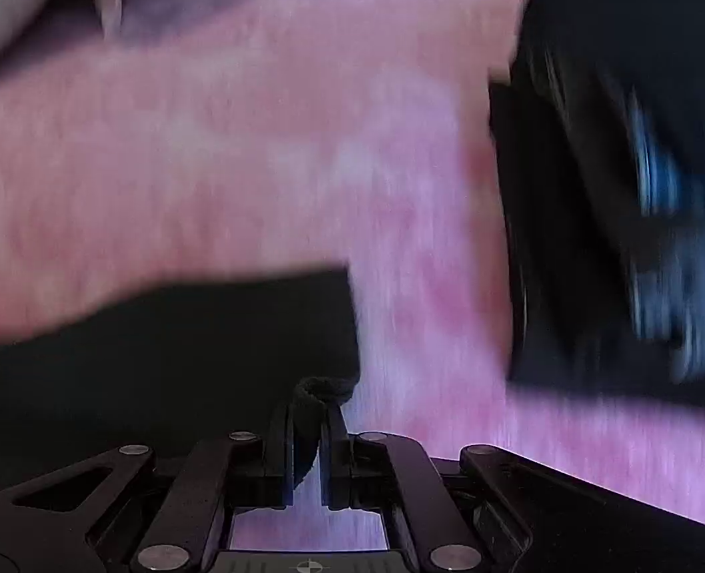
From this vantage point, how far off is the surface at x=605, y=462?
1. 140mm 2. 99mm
1. 140mm
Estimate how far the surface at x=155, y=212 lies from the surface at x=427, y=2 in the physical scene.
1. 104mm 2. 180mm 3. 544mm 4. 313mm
4. 313mm
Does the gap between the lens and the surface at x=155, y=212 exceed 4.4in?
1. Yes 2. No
1. Yes
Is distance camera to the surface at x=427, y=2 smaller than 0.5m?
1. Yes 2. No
1. Yes
